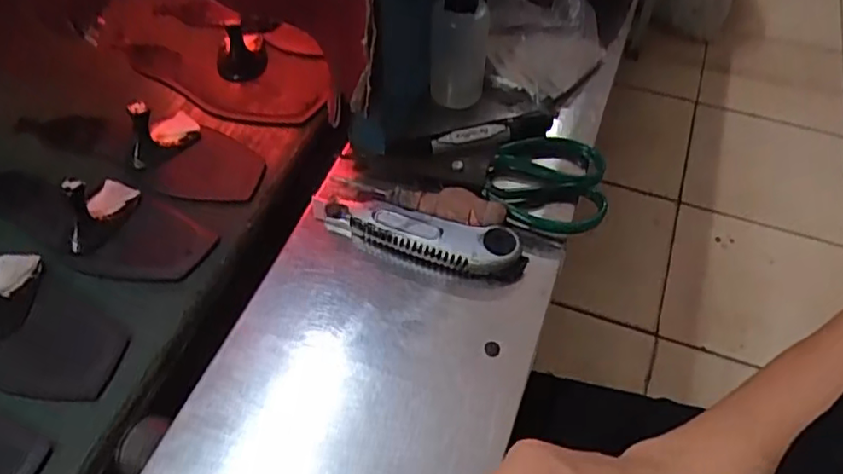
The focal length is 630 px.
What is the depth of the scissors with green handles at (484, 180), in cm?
53.9
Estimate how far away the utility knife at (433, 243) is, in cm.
48.4
